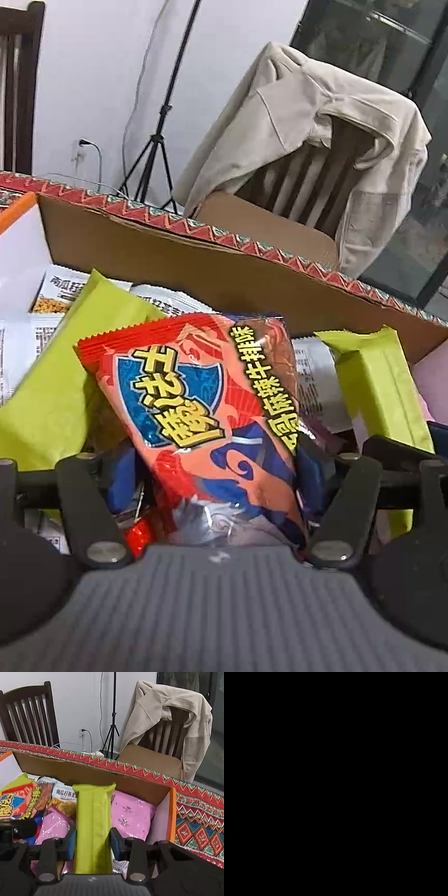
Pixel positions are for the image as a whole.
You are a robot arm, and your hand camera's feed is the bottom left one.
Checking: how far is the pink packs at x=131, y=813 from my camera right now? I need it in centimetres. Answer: 20 cm.
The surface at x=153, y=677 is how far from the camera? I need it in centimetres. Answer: 124 cm.
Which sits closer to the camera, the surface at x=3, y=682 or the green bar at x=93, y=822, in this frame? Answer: The green bar at x=93, y=822.
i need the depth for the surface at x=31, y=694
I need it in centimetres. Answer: 71 cm.
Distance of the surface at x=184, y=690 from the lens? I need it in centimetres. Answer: 72 cm.
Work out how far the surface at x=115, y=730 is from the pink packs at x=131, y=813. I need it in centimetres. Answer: 151 cm.
